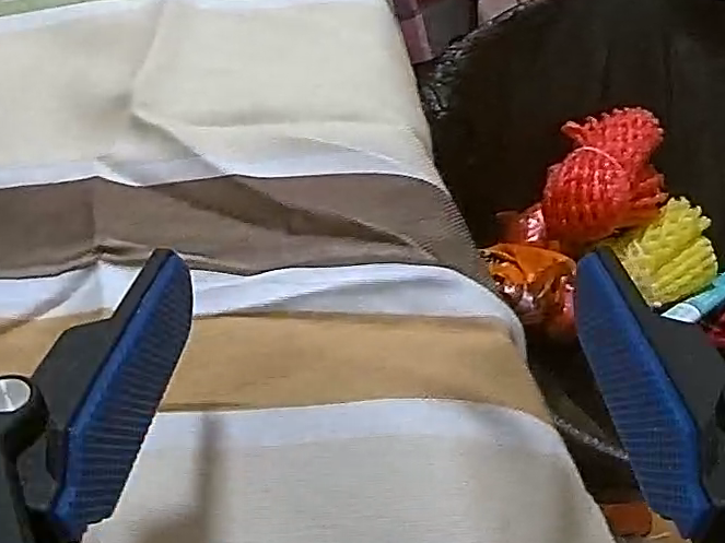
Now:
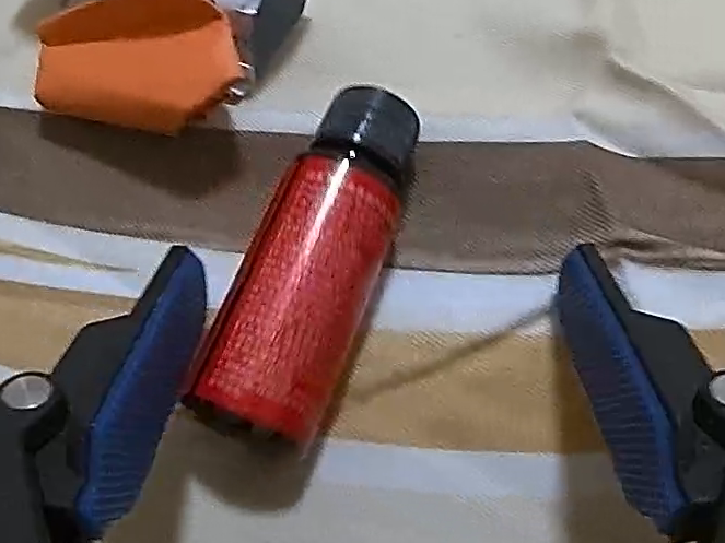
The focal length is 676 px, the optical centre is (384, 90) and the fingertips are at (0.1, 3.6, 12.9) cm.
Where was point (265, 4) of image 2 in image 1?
out of view
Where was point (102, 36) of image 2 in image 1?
out of view
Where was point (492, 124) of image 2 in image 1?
[41, 171]
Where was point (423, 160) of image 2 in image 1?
out of view
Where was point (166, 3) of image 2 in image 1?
out of view
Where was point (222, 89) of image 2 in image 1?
out of view
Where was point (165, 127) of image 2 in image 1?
out of view
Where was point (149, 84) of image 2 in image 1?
out of view
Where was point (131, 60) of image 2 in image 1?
out of view
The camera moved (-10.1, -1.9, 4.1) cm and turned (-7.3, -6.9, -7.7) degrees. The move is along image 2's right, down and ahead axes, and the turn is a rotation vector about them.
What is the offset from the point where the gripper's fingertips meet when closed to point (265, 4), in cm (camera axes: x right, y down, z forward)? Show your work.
Match in image 1: out of view, so can't triangulate
Estimated depth ≈ 15.5 cm
Right of the camera = (x - centre x) * depth / focal length = (265 - 384) * 15.5 / 676 = -2.7 cm
Down from the camera = (y - centre y) * depth / focal length = (4 - 90) * 15.5 / 676 = -2.0 cm
Offset = (right, down, depth) - fingertips = (-2.7, -2.0, 15.5) - (0.1, 3.6, 12.9) = (-2.8, -5.6, 2.6) cm
Between the fingers? no
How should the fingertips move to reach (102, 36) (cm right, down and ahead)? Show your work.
Match in image 1: out of view, so can't triangulate
Estimated depth ≈ 15.0 cm
Right of the camera ≈ -6.7 cm
Down from the camera ≈ -1.3 cm
Offset = (right, down, depth) - fingertips = (-6.7, -1.3, 15.0) - (0.1, 3.6, 12.9) = (-6.8, -4.9, 2.1) cm
Between the fingers? no
